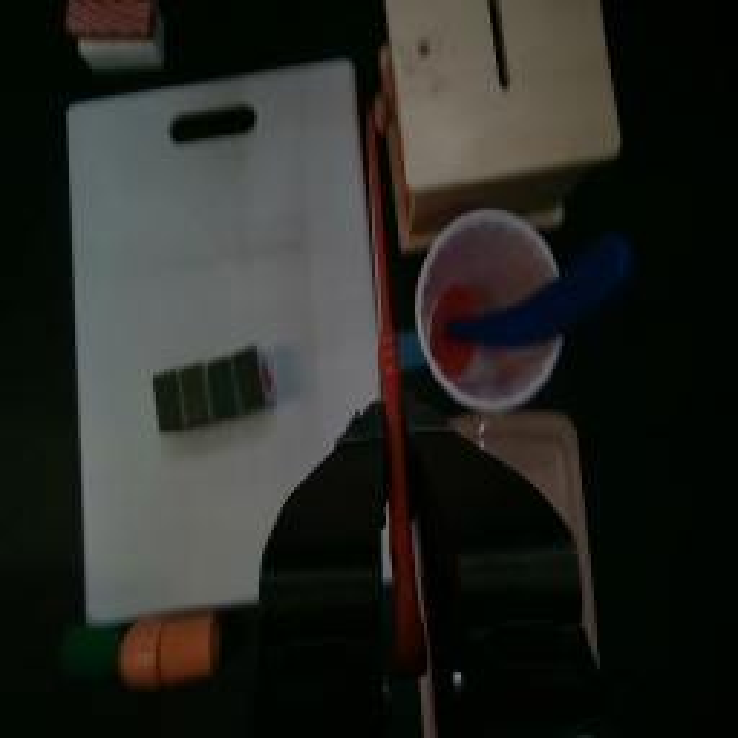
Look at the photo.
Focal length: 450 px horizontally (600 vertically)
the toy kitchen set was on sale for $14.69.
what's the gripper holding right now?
it's holding a long, thin red utensil that looks like a knife.

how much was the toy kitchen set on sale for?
$14.69

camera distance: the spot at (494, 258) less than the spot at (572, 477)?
Yes.

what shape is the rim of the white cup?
the rim of the cup is round.

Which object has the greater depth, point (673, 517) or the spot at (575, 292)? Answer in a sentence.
Point (673, 517) is farther.

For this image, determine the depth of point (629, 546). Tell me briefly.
Close to 39.3 cm.

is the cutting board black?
no, the cutting board is white.

